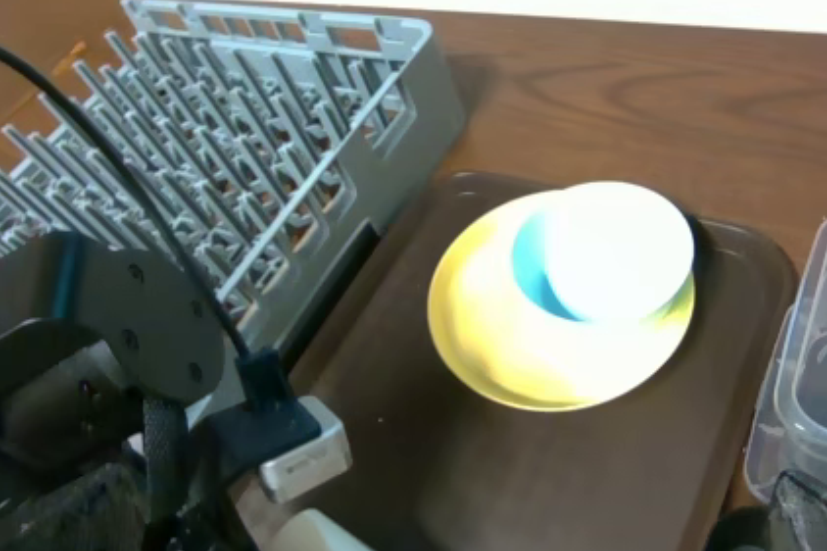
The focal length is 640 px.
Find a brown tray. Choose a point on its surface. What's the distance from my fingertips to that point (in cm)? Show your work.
Where the fingertips would meet: at (443, 524), depth ≈ 9.5 cm
Brown tray: at (535, 510), depth ≈ 38.3 cm
Forward = object depth − fingertip depth = 38.3 − 9.5 = 28.8 cm
Right of the fingertips ≈ 5.5 cm
Down from the fingertips ≈ 9.7 cm
Distance = √(forward² + right² + down²) = √(28.8² + 5.5² + 9.7²) = 30.9 cm
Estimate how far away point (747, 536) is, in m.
0.338
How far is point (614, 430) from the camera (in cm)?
39.8
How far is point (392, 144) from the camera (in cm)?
53.0
